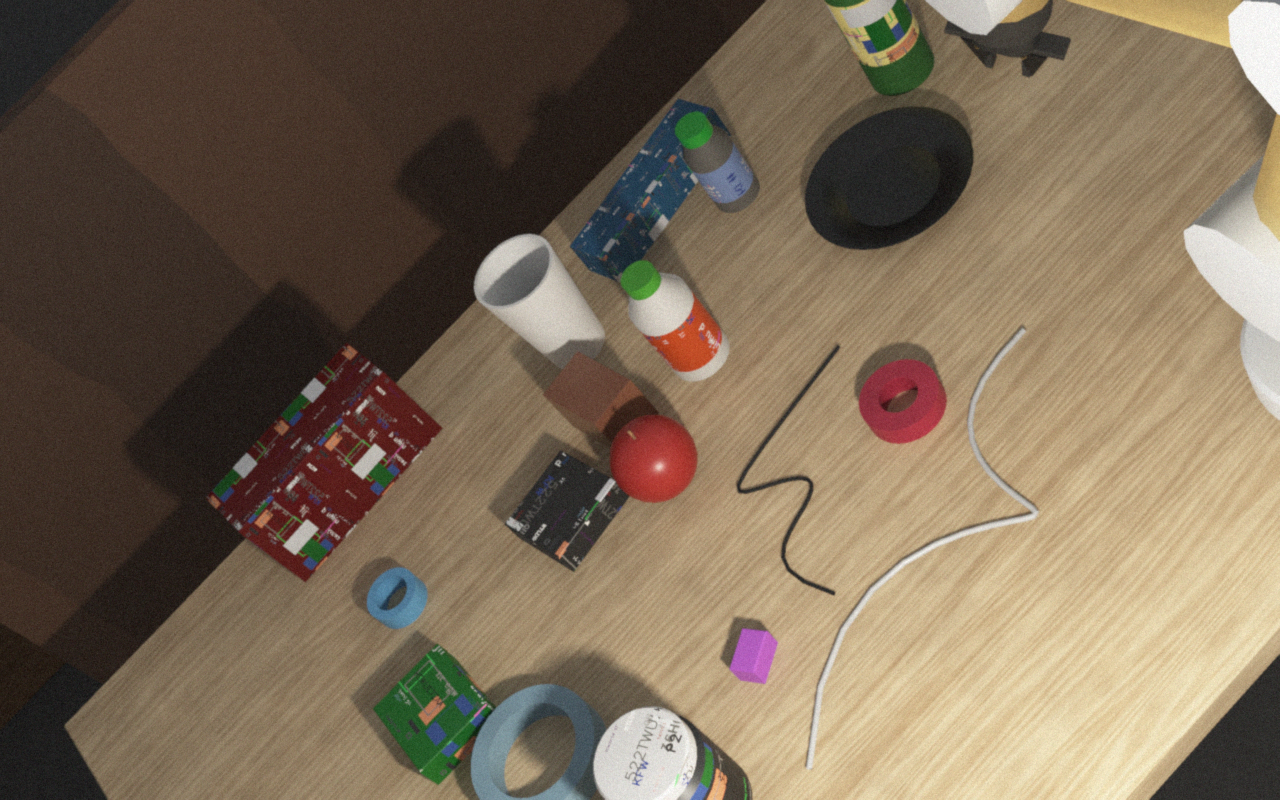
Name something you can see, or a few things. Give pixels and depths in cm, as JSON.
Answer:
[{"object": "block", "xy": [753, 656], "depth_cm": 131.3}, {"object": "box", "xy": [641, 199], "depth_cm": 160.1}]

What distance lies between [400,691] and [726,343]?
0.392 metres

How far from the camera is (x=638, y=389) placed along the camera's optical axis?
58.38 inches

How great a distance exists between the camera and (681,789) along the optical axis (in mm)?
1198

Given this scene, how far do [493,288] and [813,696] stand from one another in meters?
0.471

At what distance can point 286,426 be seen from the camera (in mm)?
1573

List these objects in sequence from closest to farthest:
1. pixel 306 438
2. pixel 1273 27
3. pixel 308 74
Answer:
pixel 1273 27, pixel 306 438, pixel 308 74

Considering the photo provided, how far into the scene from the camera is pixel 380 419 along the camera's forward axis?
1.573 meters

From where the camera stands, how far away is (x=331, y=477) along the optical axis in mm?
1566

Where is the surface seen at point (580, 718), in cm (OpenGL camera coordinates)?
(-4.5, -23.9, -135.3)

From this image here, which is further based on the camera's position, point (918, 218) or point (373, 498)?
point (373, 498)

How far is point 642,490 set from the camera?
1419mm

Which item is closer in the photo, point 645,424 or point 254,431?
point 645,424

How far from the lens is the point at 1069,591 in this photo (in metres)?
1.247

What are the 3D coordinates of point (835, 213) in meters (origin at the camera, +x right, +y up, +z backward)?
(0.166, 0.158, -1.524)

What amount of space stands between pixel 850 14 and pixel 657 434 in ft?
1.292

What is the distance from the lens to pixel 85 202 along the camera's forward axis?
164.5 centimetres

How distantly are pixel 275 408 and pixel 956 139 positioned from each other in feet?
2.558
